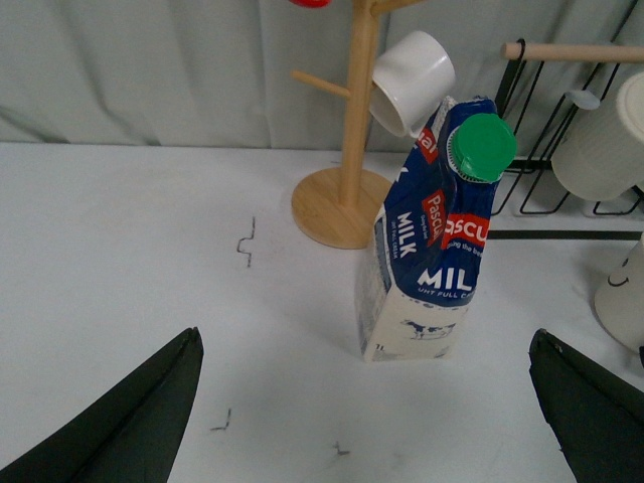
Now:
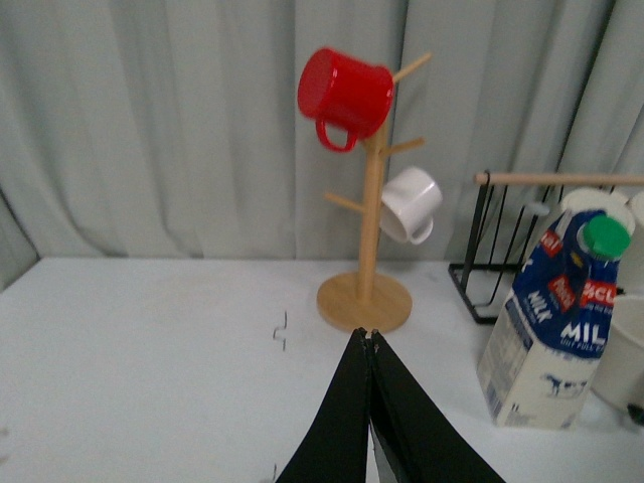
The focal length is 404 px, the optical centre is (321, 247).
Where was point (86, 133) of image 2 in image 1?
out of view
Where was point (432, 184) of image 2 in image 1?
[442, 58]
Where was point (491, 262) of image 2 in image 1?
hidden
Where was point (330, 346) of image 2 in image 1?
[303, 263]
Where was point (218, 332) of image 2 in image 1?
[173, 243]
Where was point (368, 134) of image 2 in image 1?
out of view
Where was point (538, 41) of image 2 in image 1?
out of view
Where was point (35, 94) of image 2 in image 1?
out of view
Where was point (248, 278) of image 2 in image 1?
[212, 172]
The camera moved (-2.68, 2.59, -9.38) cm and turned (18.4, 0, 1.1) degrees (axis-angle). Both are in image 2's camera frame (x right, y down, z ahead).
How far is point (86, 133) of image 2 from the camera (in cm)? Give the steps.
Match in image 1: out of view, so can't triangulate
Estimated depth: about 49.7 cm
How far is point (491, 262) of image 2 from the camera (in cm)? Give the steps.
Match in image 1: hidden, so can't triangulate
Estimated depth: about 59.8 cm
